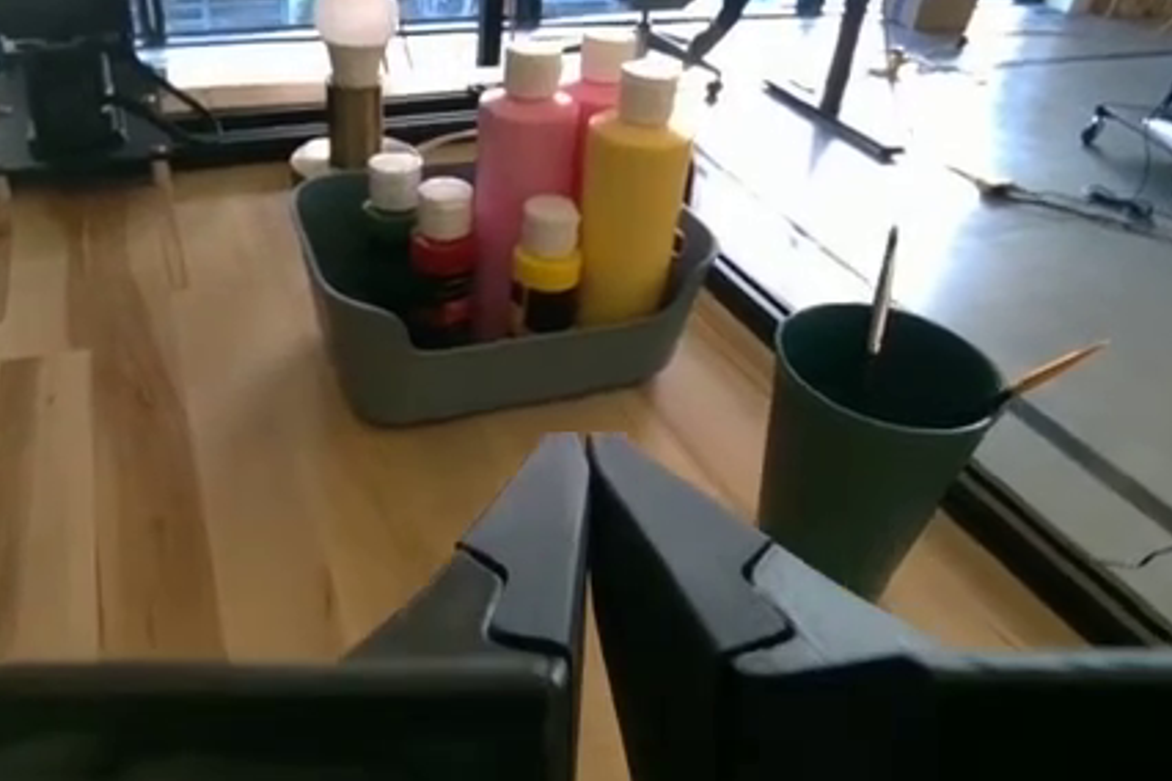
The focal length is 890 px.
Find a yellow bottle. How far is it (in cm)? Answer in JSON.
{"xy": [639, 149], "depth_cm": 41.1}
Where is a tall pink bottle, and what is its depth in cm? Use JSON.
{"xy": [529, 114], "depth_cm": 43.1}
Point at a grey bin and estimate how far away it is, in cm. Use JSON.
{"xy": [405, 383], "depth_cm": 41.8}
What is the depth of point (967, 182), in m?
2.890
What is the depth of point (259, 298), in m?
0.532
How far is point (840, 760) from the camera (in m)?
0.044
